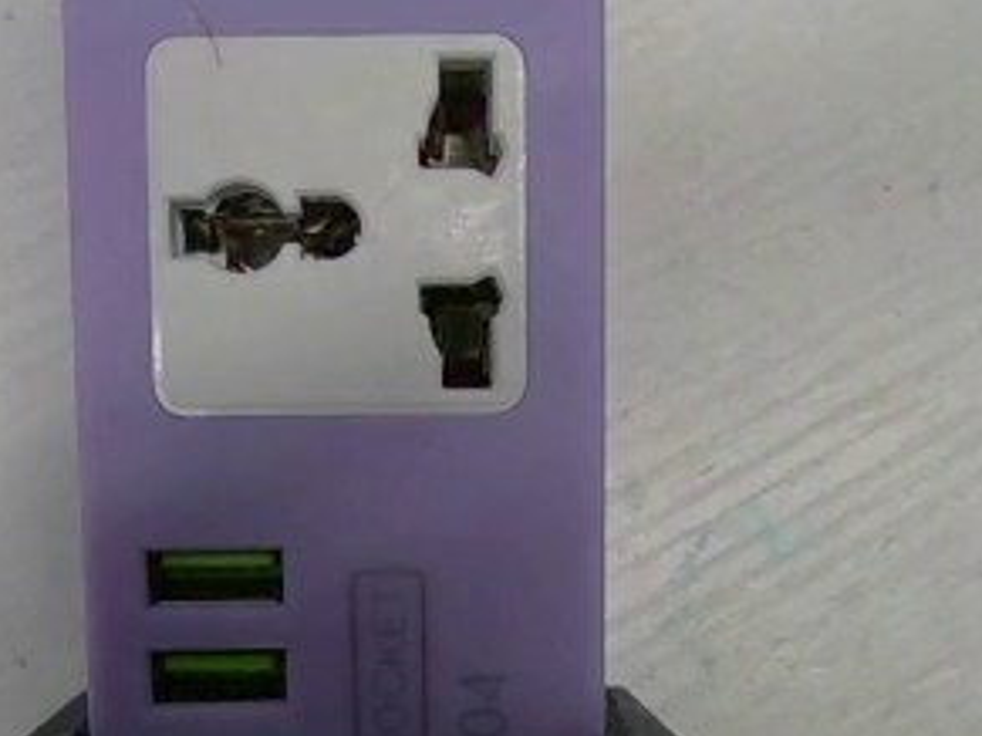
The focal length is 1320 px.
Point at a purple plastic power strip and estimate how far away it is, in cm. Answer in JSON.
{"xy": [433, 734], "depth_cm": 12.1}
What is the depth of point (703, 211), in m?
0.15
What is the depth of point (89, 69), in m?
0.12
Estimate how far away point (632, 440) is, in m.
0.16
